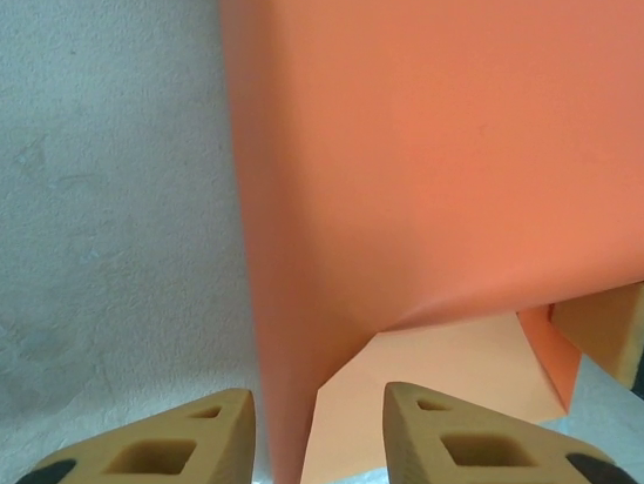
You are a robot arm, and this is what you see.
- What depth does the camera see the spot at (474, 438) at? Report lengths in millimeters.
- 72 mm
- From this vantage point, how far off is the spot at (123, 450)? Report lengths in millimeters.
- 68 mm
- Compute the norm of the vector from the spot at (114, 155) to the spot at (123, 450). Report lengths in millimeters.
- 103 mm
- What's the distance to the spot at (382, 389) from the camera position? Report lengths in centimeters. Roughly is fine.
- 16 cm
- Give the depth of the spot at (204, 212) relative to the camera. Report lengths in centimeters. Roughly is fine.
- 15 cm
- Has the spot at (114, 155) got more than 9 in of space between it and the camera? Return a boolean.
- false
